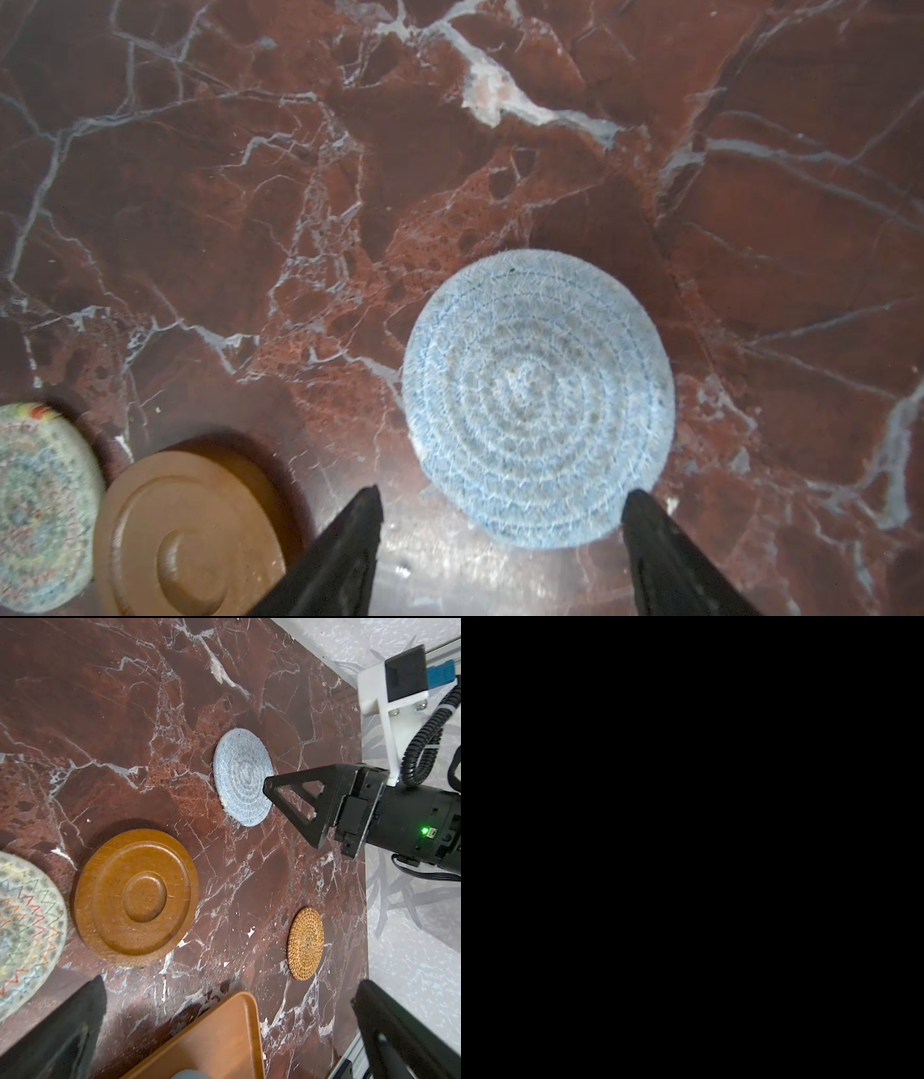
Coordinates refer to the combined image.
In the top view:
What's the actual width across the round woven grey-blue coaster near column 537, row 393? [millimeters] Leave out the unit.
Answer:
106
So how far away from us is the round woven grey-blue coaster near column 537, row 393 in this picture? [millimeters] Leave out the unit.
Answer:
139
